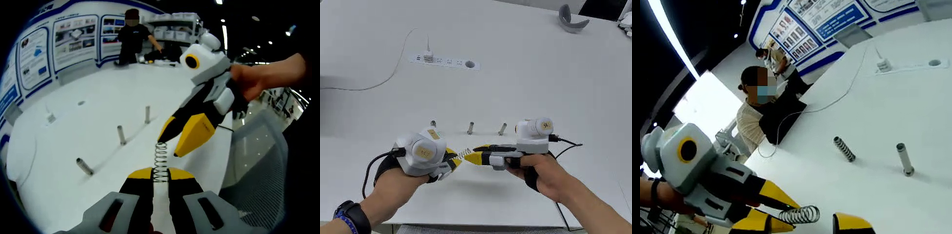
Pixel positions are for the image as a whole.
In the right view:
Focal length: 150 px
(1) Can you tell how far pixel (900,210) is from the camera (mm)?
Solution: Maybe 130 mm.
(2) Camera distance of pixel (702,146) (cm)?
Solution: Roughly 15.1 cm from the viewpoint.
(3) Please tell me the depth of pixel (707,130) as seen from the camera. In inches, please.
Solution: Approximately 155.1 in.
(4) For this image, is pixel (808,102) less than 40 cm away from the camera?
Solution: No
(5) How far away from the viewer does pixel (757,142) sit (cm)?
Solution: Pixel (757,142) sits about 76.8 cm away.
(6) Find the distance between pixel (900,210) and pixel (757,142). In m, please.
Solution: Around 0.719 m.
